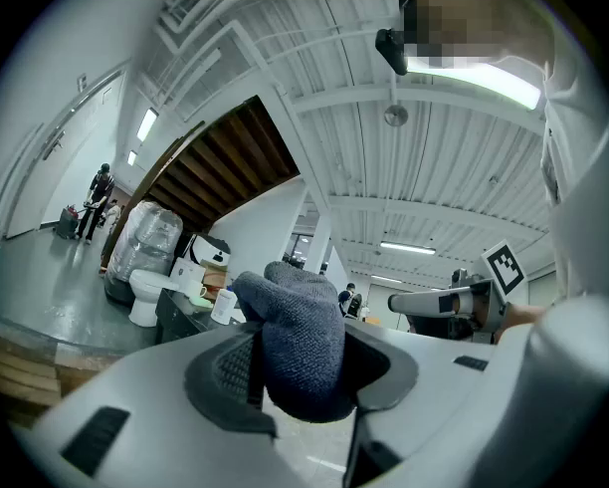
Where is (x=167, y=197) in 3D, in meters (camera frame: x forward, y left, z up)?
(1.842, 2.178, 0.758)

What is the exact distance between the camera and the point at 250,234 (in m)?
2.147

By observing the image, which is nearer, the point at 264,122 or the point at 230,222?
the point at 264,122

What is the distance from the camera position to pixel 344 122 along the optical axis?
141.4 centimetres

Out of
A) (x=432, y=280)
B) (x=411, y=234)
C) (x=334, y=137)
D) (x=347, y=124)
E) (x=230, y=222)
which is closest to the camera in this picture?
(x=347, y=124)

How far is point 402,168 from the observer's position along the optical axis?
1687 mm

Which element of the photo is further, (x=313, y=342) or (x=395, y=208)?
(x=395, y=208)

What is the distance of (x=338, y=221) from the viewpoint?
11.244ft

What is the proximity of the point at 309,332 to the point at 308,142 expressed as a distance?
2.048m

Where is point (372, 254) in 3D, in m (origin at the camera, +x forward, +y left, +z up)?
(4.052, -1.926, -0.290)

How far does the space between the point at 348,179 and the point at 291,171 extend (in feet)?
2.952

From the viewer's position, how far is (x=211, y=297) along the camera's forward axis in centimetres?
124.9

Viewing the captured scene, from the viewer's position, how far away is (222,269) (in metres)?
1.668

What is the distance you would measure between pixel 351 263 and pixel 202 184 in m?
4.353

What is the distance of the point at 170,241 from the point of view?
1.304 meters

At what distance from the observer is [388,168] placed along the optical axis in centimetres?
178.0

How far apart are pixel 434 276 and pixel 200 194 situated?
595.9 cm

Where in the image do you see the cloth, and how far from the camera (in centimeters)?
[300,338], 6.4 centimeters
